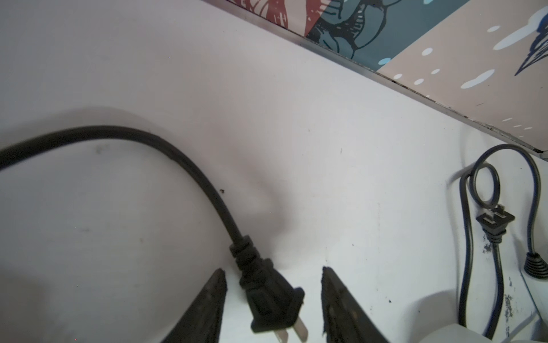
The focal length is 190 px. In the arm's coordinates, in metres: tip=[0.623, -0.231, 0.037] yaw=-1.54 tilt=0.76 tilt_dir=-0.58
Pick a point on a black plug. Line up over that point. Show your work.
Black plug: at (273, 299)
Where the gripper would land: (273, 276)
Gap right in the image ≈ -0.003 m
Gap up in the image ≈ -0.006 m
Image right, in the arm's axes = (cos(yaw), sin(yaw)) = (cos(-1.54), sin(-1.54)) = (0.031, -1.000)
Image up, in the arm's axes = (-sin(yaw), cos(yaw)) = (1.000, 0.031)
Move = gap right * image right + gap up * image up = -0.003 * (0.031, -1.000) + (-0.006) * (1.000, 0.031) = (-0.006, 0.003) m
Goal = tip + move = (0.623, -0.231) + (-0.006, 0.003) = (0.617, -0.228) m
Distance to move = sqrt((-0.006)^2 + 0.003^2) = 0.007 m
Lined up before moving (within 0.02 m)? 0.007 < 0.02, so yes
